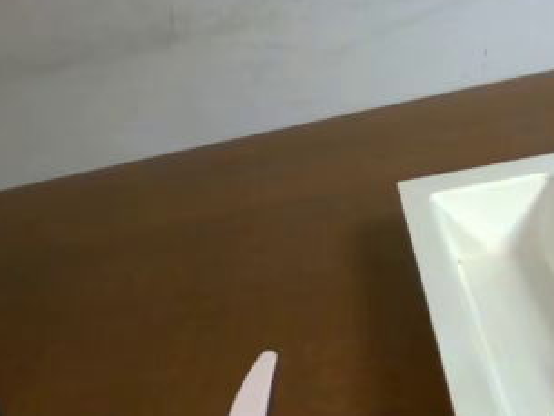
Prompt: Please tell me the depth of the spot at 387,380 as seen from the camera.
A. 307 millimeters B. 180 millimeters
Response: A.

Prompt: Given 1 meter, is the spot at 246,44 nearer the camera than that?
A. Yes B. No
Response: A.

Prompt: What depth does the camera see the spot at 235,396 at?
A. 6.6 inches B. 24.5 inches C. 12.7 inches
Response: C.

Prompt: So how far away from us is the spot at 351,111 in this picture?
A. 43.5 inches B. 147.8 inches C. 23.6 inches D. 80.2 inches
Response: C.

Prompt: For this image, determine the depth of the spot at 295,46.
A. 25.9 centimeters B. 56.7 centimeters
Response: B.

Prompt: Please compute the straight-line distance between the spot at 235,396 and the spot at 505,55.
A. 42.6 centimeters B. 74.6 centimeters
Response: A.

